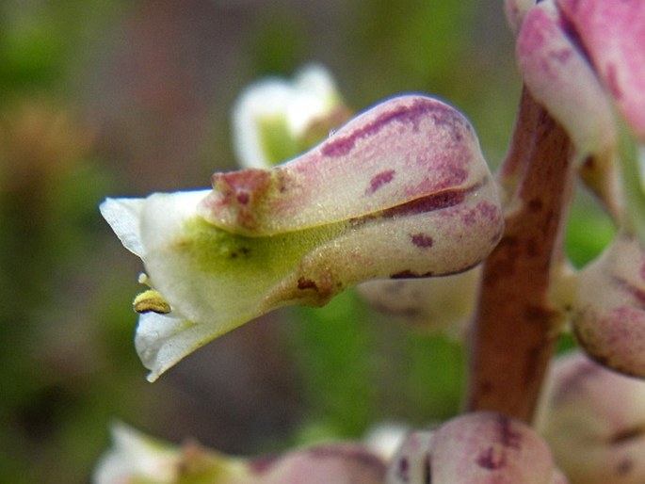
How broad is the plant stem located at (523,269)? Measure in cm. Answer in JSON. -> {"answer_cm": 0.2}
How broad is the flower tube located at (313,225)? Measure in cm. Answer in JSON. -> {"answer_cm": 0.4}
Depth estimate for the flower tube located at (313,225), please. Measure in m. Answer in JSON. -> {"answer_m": 0.051}
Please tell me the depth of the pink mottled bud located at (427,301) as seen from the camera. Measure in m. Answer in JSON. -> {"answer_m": 0.061}
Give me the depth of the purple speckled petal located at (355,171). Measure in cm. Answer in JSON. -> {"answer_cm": 5.1}
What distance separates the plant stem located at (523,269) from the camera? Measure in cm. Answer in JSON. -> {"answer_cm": 5.7}
